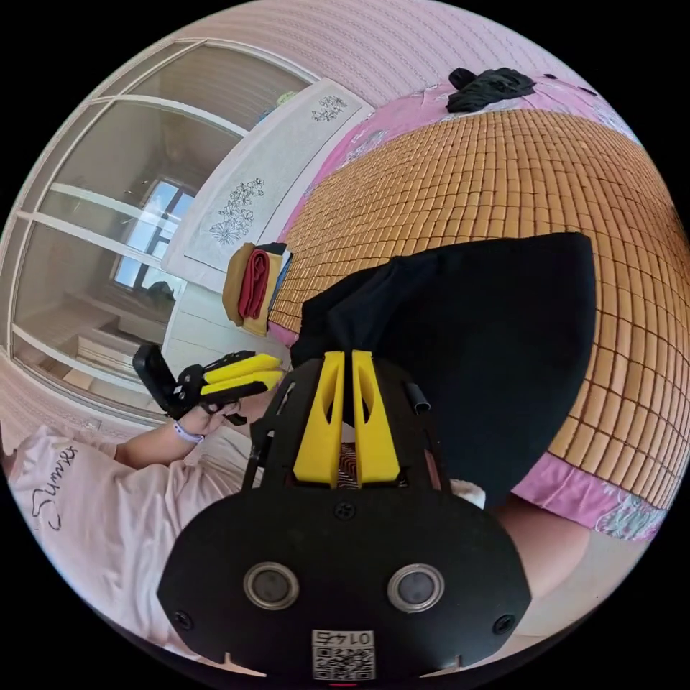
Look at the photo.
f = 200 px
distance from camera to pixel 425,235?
35.0 cm
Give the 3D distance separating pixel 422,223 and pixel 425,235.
4.5 cm
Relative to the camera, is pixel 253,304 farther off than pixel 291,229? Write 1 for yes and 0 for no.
0
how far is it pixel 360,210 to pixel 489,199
41.2 cm
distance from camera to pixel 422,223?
36.4 cm
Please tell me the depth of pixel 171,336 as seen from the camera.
106.7 cm
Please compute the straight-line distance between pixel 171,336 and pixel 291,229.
107.0 cm
